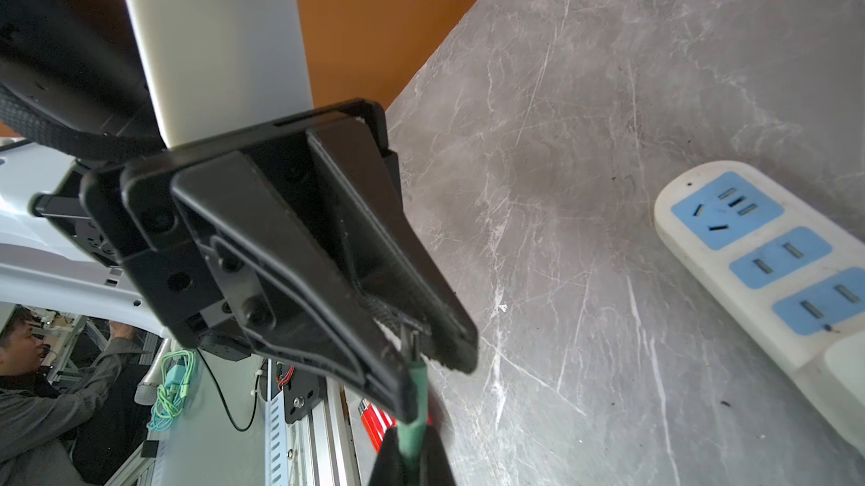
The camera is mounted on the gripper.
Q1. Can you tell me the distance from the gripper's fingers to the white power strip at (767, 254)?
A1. 7.6 in

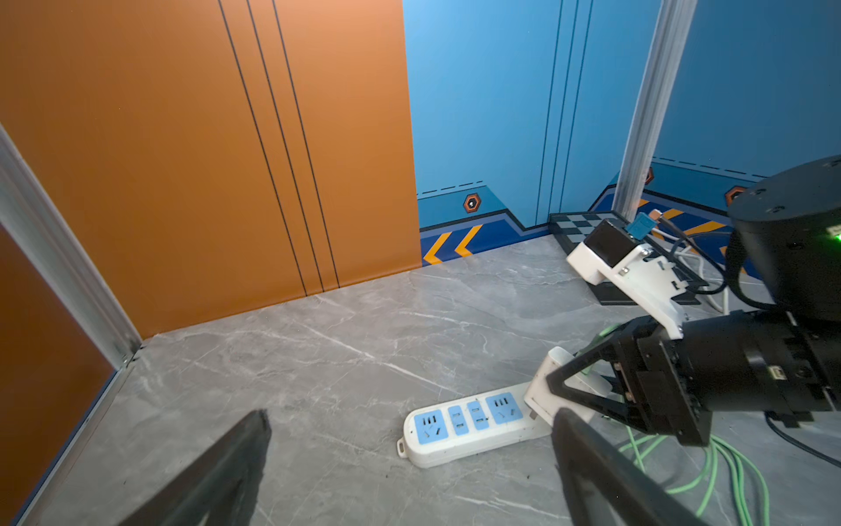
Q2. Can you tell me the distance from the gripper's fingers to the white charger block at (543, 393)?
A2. 9.4 in

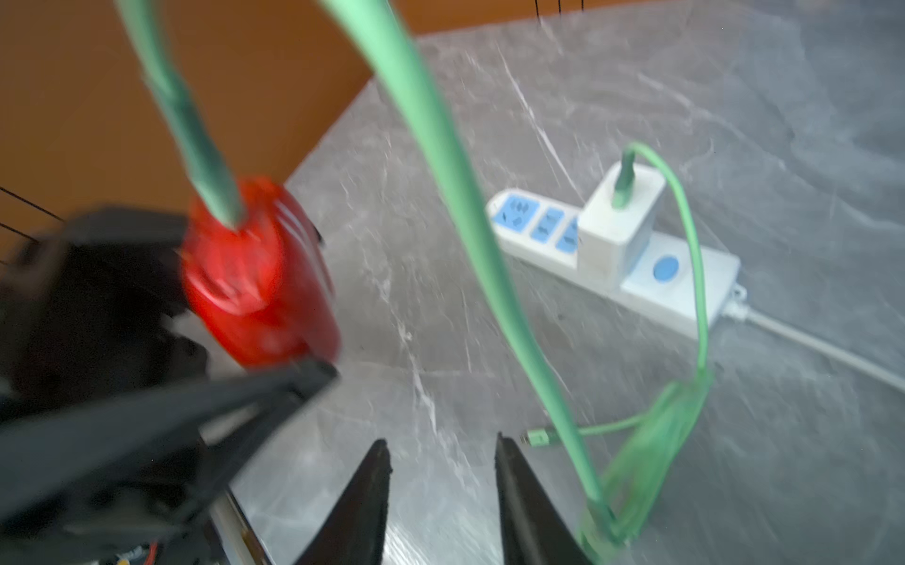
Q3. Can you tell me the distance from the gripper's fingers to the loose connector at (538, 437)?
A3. 6.0 in

